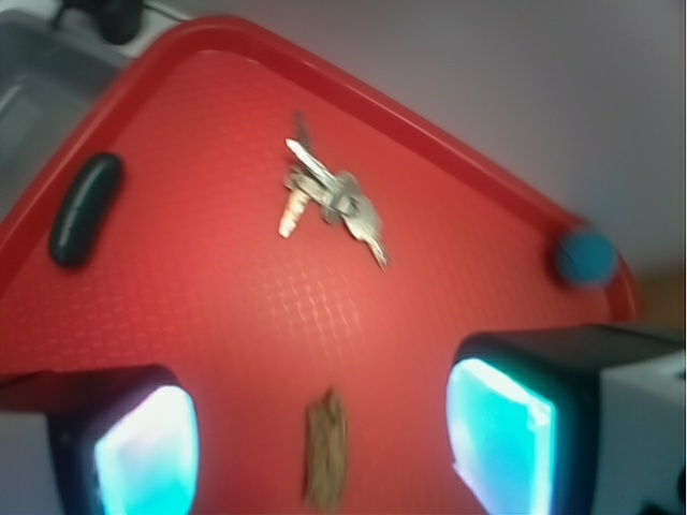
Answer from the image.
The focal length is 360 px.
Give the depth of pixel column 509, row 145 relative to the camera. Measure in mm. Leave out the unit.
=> 243
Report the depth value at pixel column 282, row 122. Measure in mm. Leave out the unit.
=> 247
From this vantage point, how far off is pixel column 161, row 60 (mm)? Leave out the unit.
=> 232
